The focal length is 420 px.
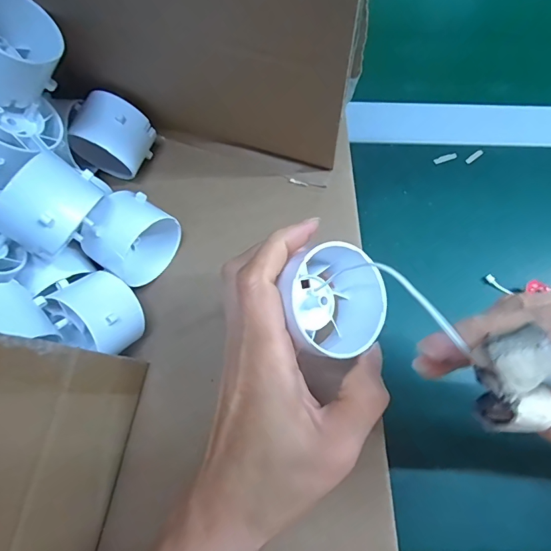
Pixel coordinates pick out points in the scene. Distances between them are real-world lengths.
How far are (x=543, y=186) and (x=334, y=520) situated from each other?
30.0cm

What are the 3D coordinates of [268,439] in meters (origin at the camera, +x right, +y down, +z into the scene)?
(-0.003, 0.065, 0.165)

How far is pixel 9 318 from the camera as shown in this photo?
206 millimetres

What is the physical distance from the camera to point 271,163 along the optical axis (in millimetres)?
290

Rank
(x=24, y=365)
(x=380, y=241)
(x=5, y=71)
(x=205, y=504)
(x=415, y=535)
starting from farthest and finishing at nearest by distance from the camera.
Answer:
1. (x=380, y=241)
2. (x=415, y=535)
3. (x=5, y=71)
4. (x=205, y=504)
5. (x=24, y=365)

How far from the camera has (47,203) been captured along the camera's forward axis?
0.675 ft

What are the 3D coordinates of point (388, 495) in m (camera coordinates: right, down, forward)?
(0.058, 0.112, 0.213)

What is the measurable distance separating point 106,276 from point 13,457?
0.109 m

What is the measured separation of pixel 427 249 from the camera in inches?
12.70

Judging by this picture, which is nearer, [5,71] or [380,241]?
[5,71]

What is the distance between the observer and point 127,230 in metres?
0.241

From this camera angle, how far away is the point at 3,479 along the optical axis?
15.3cm

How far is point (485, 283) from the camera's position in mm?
313

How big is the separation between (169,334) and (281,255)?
0.411ft

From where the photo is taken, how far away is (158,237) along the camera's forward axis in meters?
0.276

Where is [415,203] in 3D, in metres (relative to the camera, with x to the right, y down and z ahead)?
(0.110, -0.057, 0.330)

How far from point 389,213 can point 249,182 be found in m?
0.115

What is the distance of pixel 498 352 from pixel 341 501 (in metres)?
0.133

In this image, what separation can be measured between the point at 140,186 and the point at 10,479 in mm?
201

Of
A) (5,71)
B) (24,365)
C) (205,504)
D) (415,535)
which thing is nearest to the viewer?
(24,365)

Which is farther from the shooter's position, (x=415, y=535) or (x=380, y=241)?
(x=380, y=241)

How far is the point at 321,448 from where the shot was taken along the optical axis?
6.49 inches
